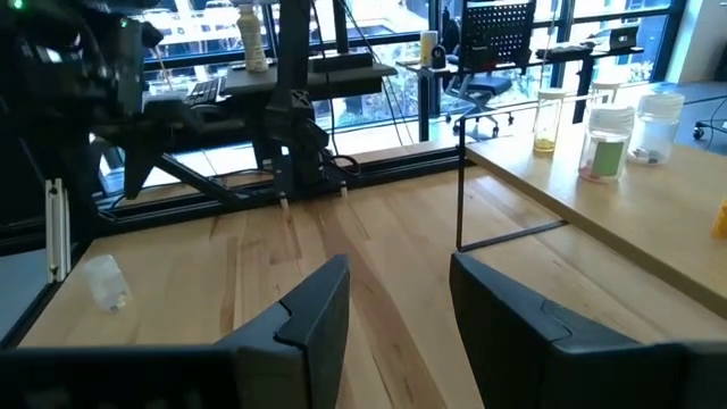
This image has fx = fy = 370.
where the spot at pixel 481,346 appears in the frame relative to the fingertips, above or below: below
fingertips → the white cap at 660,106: 0.34m
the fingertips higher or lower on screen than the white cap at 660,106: lower
